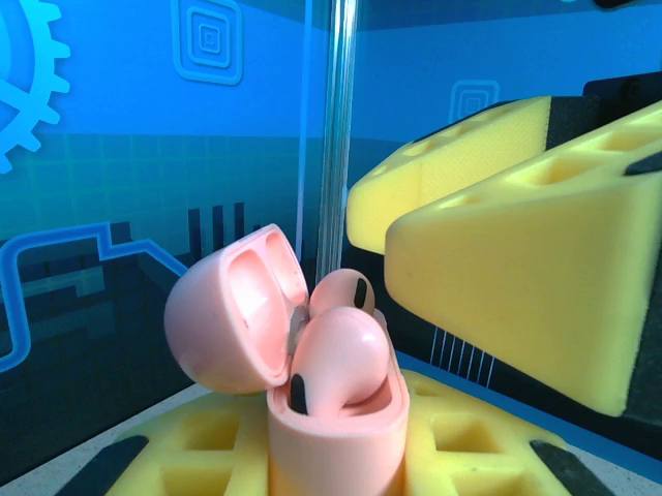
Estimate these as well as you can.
Find the distance between the pink case at (333,444) and the camera. Use meters. -> 0.052 metres
Between the spot at pixel (212,65) and the spot at pixel (223,59), how far is it (meters)? -> 0.022 metres
Is the lid at (233,320) more remote from the camera than the spot at pixel (643,61)? -> Nope
